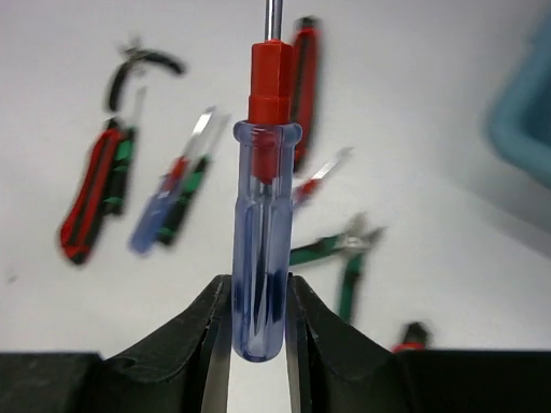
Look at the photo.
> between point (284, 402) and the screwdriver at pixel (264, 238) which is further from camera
point (284, 402)
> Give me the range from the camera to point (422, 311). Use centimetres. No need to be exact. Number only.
35
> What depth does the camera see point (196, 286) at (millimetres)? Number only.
394
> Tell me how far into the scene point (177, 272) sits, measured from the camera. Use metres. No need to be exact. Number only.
0.40
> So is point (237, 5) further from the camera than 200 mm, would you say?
Yep
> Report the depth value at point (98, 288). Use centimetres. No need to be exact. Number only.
42
